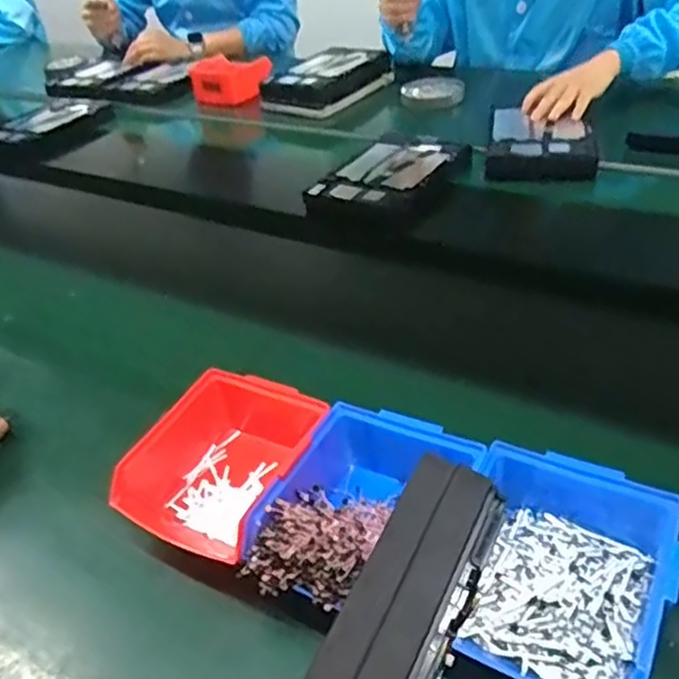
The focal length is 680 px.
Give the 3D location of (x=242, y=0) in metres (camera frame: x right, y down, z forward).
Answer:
(-0.238, -0.827, 1.663)

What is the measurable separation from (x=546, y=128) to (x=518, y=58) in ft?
1.30

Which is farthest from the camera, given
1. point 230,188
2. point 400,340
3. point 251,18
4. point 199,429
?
point 230,188

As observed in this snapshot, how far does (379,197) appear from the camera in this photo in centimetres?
92.9

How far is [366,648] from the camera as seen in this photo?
163 millimetres

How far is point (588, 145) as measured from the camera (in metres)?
0.94

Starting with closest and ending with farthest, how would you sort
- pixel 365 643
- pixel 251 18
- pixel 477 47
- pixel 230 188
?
pixel 365 643, pixel 477 47, pixel 251 18, pixel 230 188

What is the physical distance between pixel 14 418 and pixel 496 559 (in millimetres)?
470

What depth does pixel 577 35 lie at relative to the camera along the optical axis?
124.8 cm

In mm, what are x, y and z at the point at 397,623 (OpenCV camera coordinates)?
(14, 69, 166)

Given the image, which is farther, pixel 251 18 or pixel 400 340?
pixel 251 18

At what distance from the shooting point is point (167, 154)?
174.4 centimetres

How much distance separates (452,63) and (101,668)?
1.32 m

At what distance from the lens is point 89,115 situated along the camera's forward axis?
135.0 centimetres

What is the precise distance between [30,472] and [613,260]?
641mm

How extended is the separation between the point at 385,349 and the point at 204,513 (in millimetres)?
429

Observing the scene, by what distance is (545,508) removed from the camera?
1.584ft

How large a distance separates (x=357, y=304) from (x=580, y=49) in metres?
0.72

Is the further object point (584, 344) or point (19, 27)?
point (19, 27)

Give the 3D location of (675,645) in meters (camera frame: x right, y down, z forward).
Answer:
(0.201, 0.183, 0.408)

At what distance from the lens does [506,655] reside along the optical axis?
396mm

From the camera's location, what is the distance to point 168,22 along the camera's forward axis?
5.856ft

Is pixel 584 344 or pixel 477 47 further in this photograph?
pixel 477 47
